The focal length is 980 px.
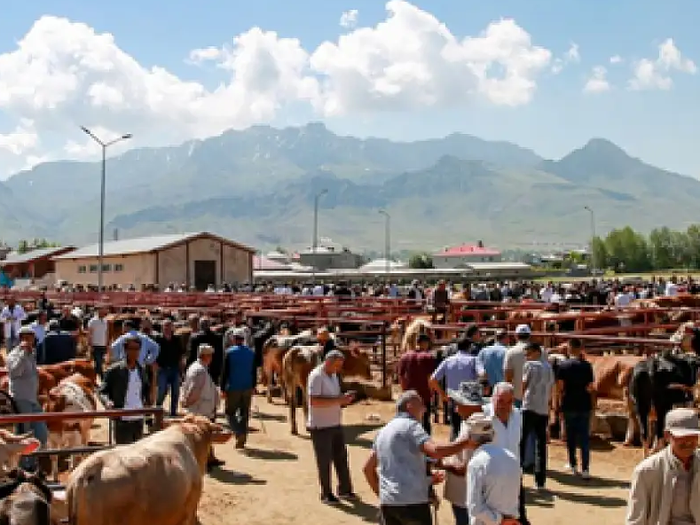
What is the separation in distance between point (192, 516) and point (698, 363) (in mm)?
10680

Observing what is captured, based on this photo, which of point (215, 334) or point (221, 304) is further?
point (221, 304)

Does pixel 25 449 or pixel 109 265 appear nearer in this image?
pixel 25 449

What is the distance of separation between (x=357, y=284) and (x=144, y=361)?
153 feet

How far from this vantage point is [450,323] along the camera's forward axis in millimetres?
23114

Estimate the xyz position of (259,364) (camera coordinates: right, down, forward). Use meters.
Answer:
(-2.07, 2.35, 22.40)

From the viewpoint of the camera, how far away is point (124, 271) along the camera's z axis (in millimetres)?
64343

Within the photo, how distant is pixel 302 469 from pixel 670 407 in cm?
531

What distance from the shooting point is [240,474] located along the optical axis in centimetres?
1356

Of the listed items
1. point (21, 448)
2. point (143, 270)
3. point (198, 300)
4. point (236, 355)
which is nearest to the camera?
point (21, 448)

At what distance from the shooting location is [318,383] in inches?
463

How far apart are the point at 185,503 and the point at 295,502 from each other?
3.85 metres

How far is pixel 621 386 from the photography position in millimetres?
16346

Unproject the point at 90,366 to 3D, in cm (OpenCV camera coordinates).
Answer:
(-423, 171, 1599)

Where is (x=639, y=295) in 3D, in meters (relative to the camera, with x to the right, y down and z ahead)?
(10.94, 1.27, 36.90)

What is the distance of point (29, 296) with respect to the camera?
37051 millimetres

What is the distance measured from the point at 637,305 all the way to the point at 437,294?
5143 millimetres

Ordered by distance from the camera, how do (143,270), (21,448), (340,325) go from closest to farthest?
(21,448)
(340,325)
(143,270)

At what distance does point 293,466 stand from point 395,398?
5803 mm

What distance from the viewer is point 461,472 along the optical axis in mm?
8285

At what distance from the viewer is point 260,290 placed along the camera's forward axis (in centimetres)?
4725

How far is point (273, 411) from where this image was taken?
19225 millimetres

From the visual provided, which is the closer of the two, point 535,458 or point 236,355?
point 535,458
